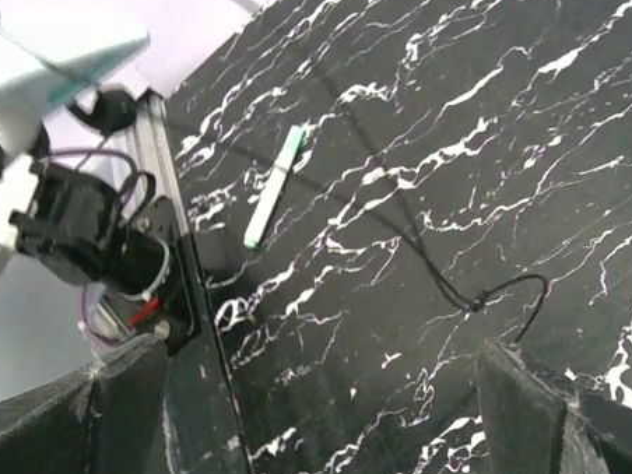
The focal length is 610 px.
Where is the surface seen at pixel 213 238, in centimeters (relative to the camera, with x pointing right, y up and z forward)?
(-9.8, -0.2, 59.1)

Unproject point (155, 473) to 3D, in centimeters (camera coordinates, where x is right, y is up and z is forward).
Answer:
(-13.0, -19.2, 48.6)

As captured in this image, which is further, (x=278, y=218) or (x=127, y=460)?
(x=278, y=218)

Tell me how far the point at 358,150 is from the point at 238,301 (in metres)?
0.17

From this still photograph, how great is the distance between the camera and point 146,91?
808mm

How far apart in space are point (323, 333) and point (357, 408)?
69 millimetres

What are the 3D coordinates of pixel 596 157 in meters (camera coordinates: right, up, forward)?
(0.180, 0.051, 0.383)

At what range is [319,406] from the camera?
0.42 metres

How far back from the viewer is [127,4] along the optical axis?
730 millimetres

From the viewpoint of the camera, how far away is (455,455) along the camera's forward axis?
0.35 metres

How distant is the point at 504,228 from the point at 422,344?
94 millimetres

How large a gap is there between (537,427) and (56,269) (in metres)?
0.50

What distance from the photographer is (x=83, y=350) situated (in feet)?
2.10

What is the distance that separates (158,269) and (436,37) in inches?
12.89

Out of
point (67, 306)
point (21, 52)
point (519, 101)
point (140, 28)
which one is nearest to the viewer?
point (21, 52)

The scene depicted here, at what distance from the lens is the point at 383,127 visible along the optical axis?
517 mm

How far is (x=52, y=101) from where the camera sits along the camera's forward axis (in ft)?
0.60

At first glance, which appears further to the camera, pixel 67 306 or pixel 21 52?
pixel 67 306

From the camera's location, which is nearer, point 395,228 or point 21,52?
point 21,52

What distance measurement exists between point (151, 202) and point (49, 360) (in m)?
0.21

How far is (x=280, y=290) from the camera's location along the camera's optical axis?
1.647 feet

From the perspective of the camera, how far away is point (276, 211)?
0.55 meters

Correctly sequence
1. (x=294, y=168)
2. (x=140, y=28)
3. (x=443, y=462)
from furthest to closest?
(x=294, y=168)
(x=443, y=462)
(x=140, y=28)
